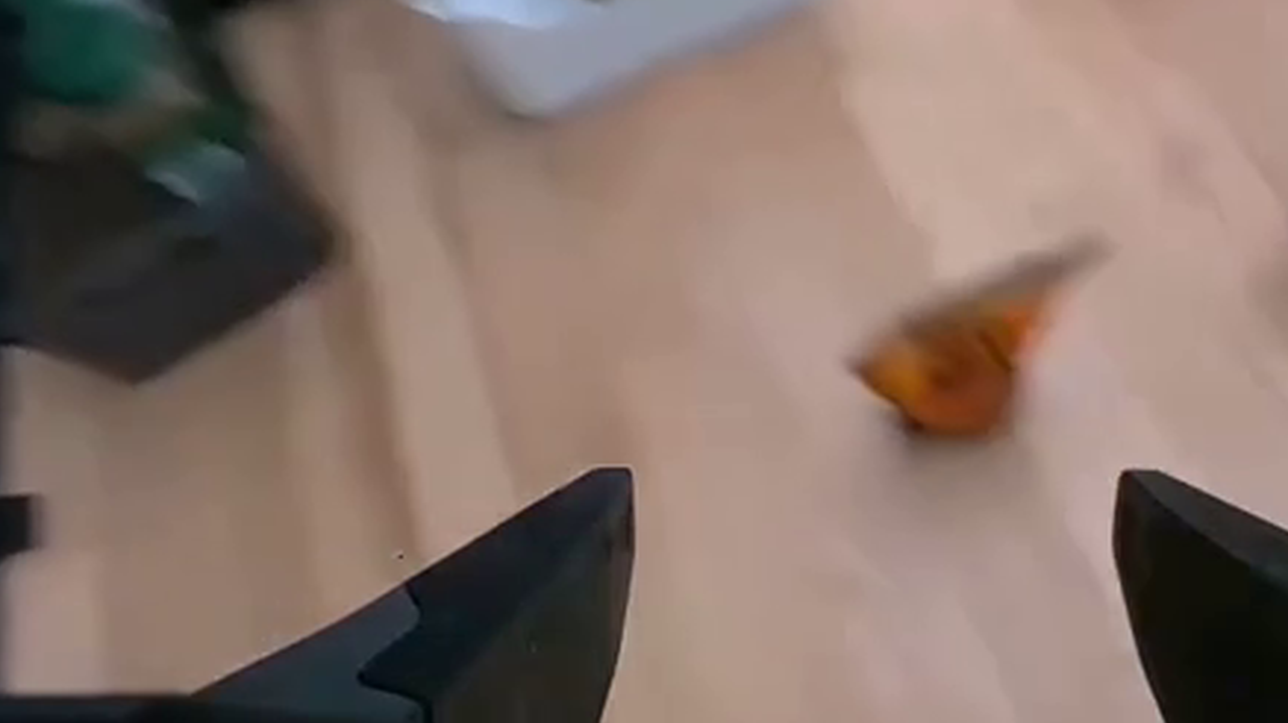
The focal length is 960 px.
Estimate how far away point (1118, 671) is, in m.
0.324
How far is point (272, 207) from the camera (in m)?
0.407
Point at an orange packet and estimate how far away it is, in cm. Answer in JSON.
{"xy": [939, 365], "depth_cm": 32.0}
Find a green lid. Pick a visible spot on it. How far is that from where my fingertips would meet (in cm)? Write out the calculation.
Where the fingertips would meet: at (875, 500), depth: about 10.9 cm
Green lid: at (89, 51), depth: about 36.4 cm
Forward = object depth - fingertip depth = 36.4 - 10.9 = 25.5 cm
Right of the fingertips: about -27.7 cm
Down from the fingertips: about -12.9 cm
Straight-line distance = sqrt(forward^2 + right^2 + down^2) = sqrt(25.5^2 + (-27.7)^2 + (-12.9)^2) = 39.8 cm
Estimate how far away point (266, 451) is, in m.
0.410
